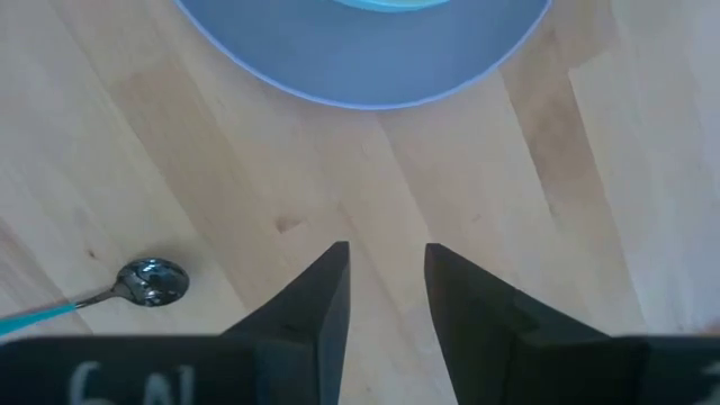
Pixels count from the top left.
1. The spot at column 188, row 196 is how far from the camera? Measure in cm. No need to be exact. Digits only.
24
2. dist the spot at column 545, row 122 to the spoon at column 147, row 280? Measure in cm. No need to be exact. Digits only.
30
3. Which is the more faraway one, the spoon at column 147, row 280 or the spot at column 525, row 261?
spot at column 525, row 261
